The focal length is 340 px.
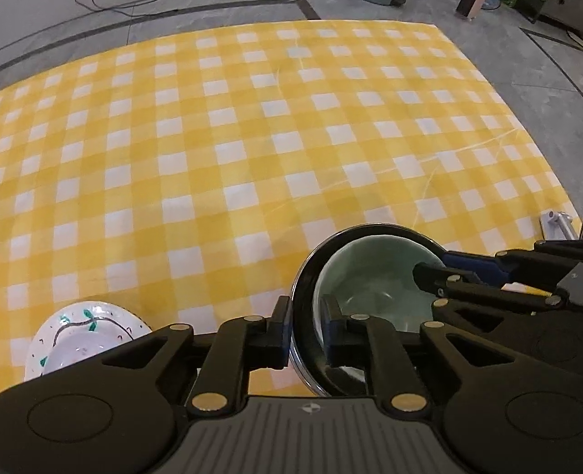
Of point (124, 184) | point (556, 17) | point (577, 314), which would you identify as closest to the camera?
point (577, 314)

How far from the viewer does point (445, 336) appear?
8.4 centimetres

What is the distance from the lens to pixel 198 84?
388mm

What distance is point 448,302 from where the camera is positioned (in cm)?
14.1

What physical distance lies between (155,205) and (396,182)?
25.0cm

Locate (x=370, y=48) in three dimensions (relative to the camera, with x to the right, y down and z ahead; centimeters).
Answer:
(12.1, -29.5, 46.4)

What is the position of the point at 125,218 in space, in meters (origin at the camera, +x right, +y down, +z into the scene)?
(-0.161, -0.017, 0.302)

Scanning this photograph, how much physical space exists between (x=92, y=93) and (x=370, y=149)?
0.368m

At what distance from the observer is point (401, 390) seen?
63 millimetres

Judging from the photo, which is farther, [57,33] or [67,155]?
[57,33]

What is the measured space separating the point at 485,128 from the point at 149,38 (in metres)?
1.183

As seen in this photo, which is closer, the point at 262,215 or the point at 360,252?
the point at 360,252

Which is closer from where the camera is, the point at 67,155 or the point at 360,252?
the point at 360,252

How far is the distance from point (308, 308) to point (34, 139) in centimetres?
40.4

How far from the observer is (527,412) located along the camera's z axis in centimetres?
4.7

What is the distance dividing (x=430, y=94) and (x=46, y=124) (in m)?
0.534

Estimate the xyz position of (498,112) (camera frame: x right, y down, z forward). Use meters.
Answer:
(0.326, -0.195, 0.441)

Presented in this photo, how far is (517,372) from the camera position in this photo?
59 mm

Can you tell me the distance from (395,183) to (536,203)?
0.717 feet

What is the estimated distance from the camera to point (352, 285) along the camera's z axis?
0.654 ft

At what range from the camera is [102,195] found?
1.015ft

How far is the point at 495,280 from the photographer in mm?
167

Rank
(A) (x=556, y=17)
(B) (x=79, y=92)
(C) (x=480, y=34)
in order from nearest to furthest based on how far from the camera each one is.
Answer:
(B) (x=79, y=92) < (C) (x=480, y=34) < (A) (x=556, y=17)
